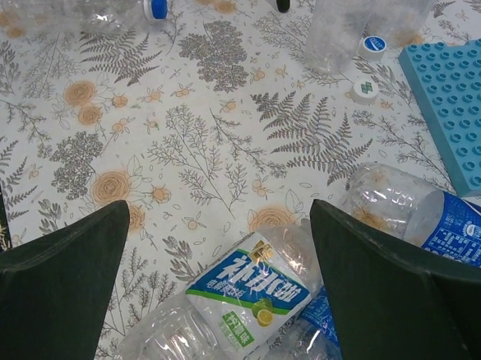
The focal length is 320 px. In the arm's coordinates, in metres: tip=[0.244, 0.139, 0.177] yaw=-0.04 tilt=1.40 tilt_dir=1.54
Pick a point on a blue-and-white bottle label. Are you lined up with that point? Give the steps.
Blue-and-white bottle label: pixel (458, 236)
Spot straight below the gripper: (226, 261)
Error right in the image ≈ 0.173 m
Error up in the image ≈ 0.017 m
Image right, in the arm's axes = (cos(yaw), sin(yaw)) = (cos(-0.04), sin(-0.04)) = (0.999, -0.040)
Image up, in the arm's axes = (-sin(yaw), cos(yaw)) = (0.040, 0.999)
Move = error right × image right + error up × image up = 0.173 × (0.999, -0.040) + 0.017 × (0.040, 0.999) = (0.174, 0.010) m
New position = tip + move = (0.244, 0.139) + (0.174, 0.010) = (0.418, 0.149) m
Distance to move = √(0.174² + 0.010²) = 0.174 m
Lined up (within 0.02 m)? 0.174 ≥ 0.02, so no
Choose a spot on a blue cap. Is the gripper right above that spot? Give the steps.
Blue cap: pixel (159, 2)
Spot straight below the gripper: (226, 261)
Error right in the image ≈ -0.089 m
Error up in the image ≈ 0.335 m
Image right, in the arm's axes = (cos(yaw), sin(yaw)) = (cos(-0.04), sin(-0.04)) = (0.999, -0.040)
Image up, in the arm's axes = (-sin(yaw), cos(yaw)) = (0.040, 0.999)
Move = error right × image right + error up × image up = -0.089 × (0.999, -0.040) + 0.335 × (0.040, 0.999) = (-0.076, 0.338) m
New position = tip + move = (0.244, 0.139) + (-0.076, 0.338) = (0.168, 0.477) m
Distance to move = √((-0.076)² + 0.338²) = 0.346 m
Lined up (within 0.02 m)? 0.346 ≥ 0.02, so no
